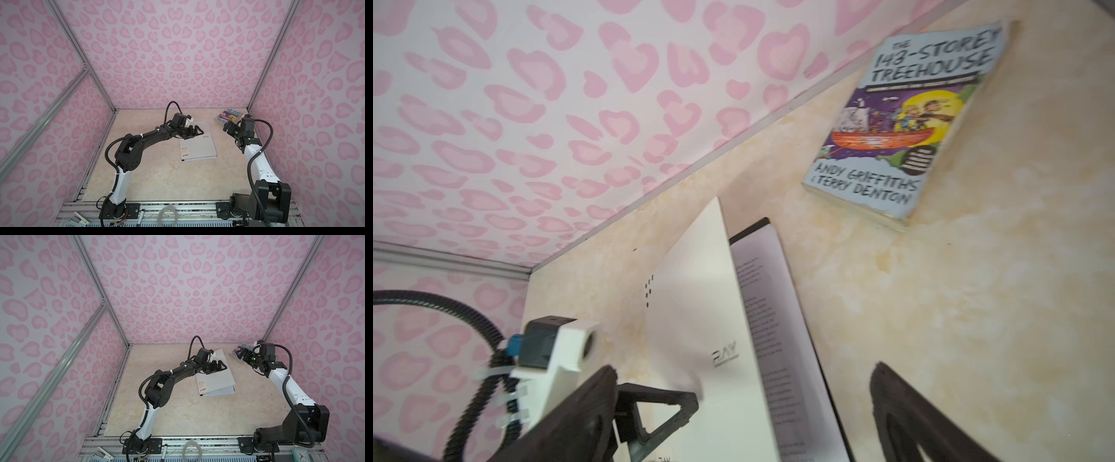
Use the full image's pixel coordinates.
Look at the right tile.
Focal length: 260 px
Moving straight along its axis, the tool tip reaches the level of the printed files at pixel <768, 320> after 17.7 cm.
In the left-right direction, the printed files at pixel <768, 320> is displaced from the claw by 3.7 cm to the right.
